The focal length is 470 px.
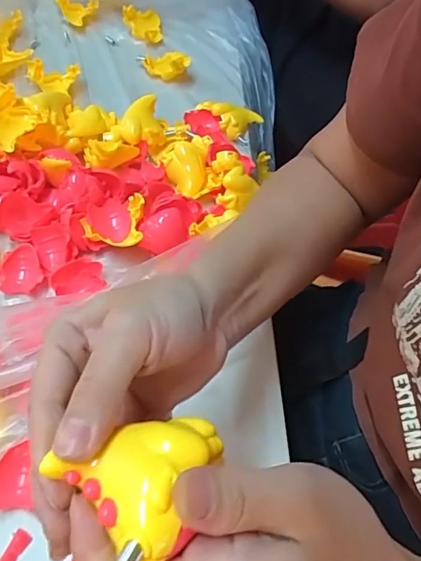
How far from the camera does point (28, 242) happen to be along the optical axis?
1.392ft

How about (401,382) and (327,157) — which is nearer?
(401,382)

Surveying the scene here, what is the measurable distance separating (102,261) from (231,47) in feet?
1.223

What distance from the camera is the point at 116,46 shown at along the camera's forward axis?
613 mm

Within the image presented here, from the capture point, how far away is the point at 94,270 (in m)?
0.411

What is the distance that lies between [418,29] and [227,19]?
475mm

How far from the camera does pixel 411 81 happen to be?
10.33 inches

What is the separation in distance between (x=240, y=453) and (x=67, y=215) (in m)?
0.245

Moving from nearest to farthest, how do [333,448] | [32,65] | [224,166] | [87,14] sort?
[333,448] < [224,166] < [32,65] < [87,14]

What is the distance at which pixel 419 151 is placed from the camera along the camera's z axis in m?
0.290

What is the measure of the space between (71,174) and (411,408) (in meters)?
0.344

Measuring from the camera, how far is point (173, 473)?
18.5cm

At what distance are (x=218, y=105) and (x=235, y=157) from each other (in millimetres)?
101

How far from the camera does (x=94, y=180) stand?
43.4 cm

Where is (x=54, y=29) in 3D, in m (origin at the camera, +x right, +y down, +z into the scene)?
(-0.228, -0.366, 0.646)

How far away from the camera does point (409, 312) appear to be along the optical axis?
0.980 ft

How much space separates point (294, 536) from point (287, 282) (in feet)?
0.518

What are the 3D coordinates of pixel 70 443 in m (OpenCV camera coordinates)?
(-0.054, 0.061, 0.185)

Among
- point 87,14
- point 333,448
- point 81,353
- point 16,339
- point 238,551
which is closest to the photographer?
point 238,551

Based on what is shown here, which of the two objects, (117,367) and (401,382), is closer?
(117,367)

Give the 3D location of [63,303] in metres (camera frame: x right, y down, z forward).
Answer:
(-0.113, 0.017, 0.360)

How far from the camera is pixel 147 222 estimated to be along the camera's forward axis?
0.420 metres

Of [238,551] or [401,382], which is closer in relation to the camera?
[238,551]
